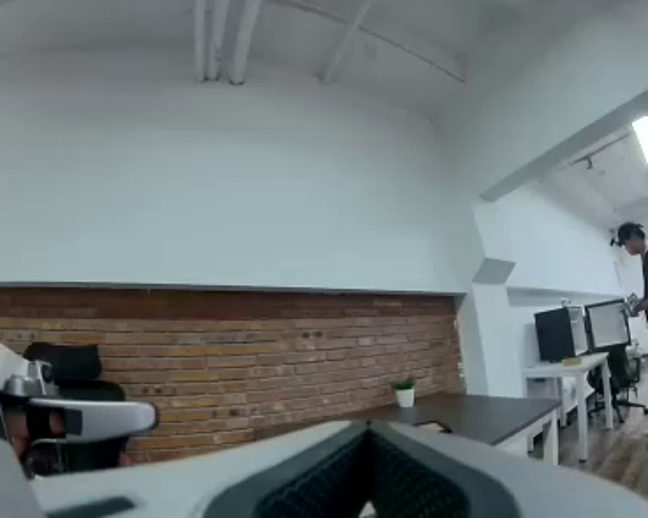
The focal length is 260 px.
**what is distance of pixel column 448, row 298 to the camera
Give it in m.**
About 1.804 m

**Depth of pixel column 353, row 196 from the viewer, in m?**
About 1.628 m

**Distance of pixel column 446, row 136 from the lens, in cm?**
About 212.9 cm

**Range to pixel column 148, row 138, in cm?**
About 132.7 cm

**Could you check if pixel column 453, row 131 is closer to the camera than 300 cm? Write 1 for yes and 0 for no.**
1

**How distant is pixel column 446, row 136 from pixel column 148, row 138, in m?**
About 2.202 m

